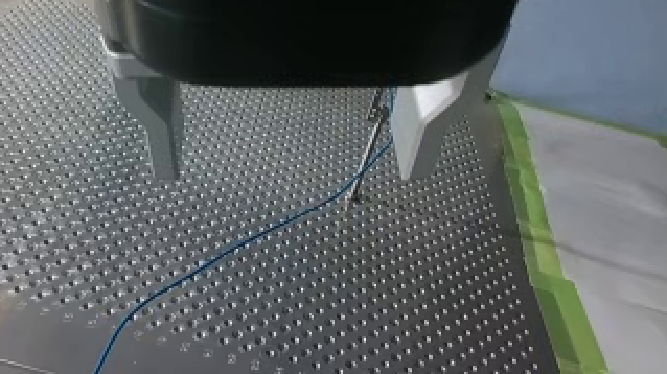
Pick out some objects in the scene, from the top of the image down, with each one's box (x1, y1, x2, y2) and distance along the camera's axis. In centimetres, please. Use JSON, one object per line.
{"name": "thin metal rod", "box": [345, 88, 389, 209], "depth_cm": 67.5}
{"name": "green tape", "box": [496, 96, 608, 374], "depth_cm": 60.6}

